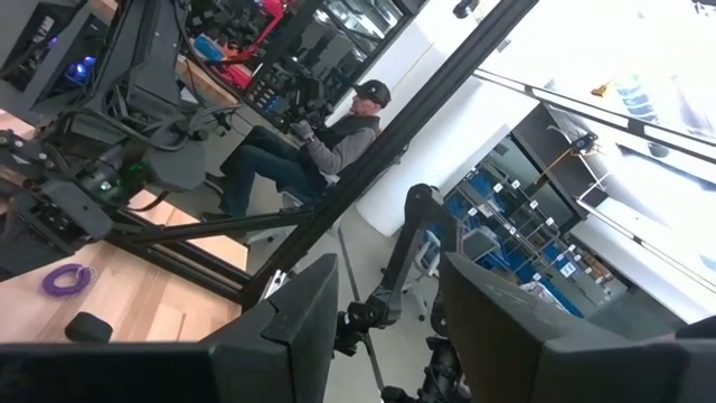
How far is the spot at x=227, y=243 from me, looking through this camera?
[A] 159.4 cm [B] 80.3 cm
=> [B]
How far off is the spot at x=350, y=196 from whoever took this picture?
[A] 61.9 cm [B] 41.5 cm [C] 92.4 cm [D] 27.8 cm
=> [A]
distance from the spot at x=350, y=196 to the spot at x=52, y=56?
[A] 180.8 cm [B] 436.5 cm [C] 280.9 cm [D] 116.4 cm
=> [A]
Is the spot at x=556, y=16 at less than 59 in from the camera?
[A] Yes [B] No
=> [B]
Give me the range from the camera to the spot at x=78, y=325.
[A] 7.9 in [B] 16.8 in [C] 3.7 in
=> [B]
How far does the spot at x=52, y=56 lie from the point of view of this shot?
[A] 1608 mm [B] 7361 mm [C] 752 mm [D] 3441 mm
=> [A]
